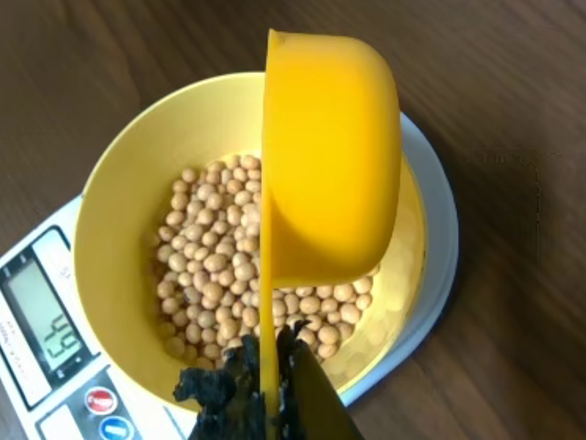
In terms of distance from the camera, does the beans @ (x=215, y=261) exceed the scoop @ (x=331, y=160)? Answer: Yes
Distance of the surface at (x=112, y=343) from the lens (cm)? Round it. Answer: 17 centimeters
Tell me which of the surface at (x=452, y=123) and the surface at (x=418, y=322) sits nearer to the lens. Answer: The surface at (x=418, y=322)
